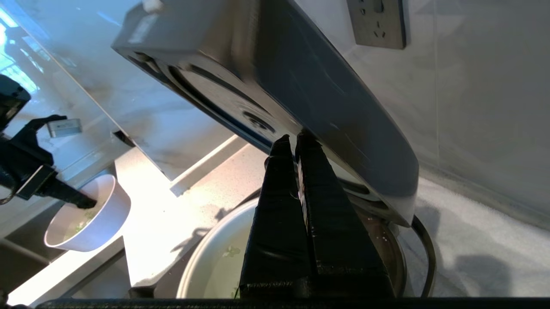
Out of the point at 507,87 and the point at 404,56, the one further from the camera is the point at 404,56.
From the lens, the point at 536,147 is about 33 cm away.
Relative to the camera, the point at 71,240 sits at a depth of 40 cm.
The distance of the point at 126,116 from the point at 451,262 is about 75 cm.
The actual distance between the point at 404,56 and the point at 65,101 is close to 110 cm.
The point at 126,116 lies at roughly 71 cm from the camera.
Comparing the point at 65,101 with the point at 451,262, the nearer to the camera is the point at 451,262.
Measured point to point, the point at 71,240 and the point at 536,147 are 63 cm apart.
